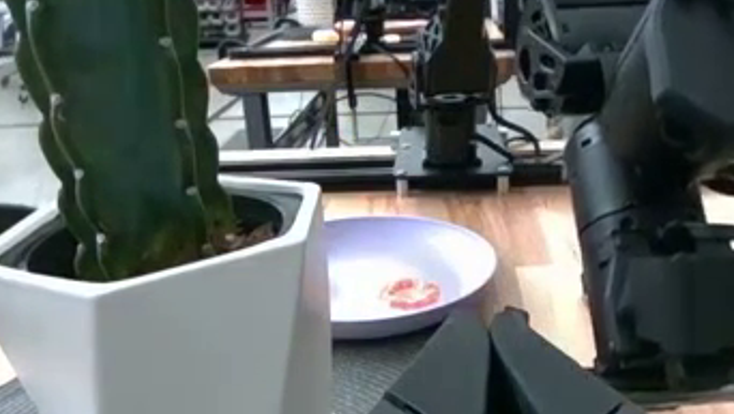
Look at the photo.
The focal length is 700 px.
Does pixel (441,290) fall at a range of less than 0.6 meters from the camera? yes
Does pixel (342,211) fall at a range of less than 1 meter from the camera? yes
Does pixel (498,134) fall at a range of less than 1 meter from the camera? yes
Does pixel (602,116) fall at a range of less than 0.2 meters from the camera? no
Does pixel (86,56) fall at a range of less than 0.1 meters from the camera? no
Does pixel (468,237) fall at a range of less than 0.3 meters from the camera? no
